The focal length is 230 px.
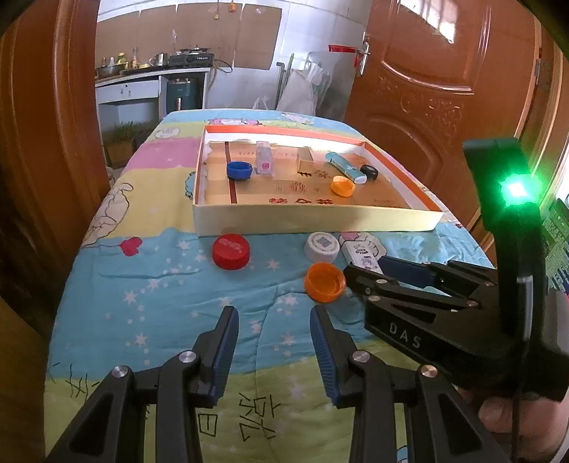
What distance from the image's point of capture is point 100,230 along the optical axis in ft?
0.56

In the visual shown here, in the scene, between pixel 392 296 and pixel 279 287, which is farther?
pixel 279 287

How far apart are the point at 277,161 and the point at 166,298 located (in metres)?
0.24

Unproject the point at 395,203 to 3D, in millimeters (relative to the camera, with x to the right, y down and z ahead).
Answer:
(159, -43, 307)

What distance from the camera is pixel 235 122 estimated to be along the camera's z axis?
18.74 inches

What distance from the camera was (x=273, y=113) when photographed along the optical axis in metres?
0.60

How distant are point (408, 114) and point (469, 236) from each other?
59.8 centimetres

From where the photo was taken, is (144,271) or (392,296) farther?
(144,271)

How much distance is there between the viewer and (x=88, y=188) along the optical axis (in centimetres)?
17.8

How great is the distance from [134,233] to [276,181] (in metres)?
0.17

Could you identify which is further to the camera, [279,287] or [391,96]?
[391,96]

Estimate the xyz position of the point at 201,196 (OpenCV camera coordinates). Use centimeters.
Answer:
(-8.4, -3.7, 22.5)

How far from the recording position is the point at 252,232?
0.20 metres

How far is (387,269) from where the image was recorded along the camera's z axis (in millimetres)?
192

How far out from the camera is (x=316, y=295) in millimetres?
163

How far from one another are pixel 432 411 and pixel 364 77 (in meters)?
1.20

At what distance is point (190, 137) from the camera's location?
14.61 inches

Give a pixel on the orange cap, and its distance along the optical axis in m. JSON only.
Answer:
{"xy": [324, 281], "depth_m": 0.172}
